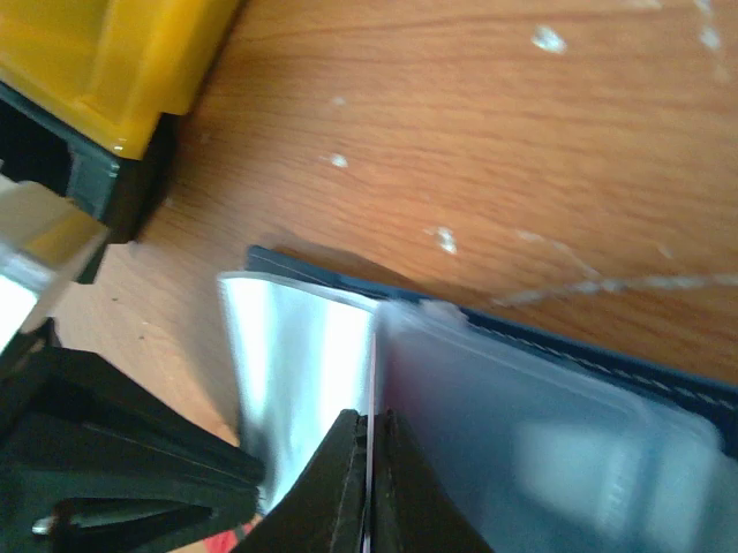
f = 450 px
> What is the distance between the camera and pixel (347,55) (mm)?
approximately 135 millimeters
> Tell me the distance from the viewpoint to pixel (305,370). Measure in mm.
approximately 149 millimeters
> Pixel (107,42) vs pixel (484,230), which is nearer the lens?
pixel (484,230)
> How far does pixel (332,477) lie from the point of view of this shot (mm)?
approximately 63 millimeters
> What's the range from the camera to pixel (351,100) (mm)?
approximately 135 millimeters
> Pixel (138,205) is how far from the camera (mm)?
approximately 258 millimeters
> How much is the distance from pixel (332,477) to pixel (351,100) (mm)?
approximately 108 millimeters
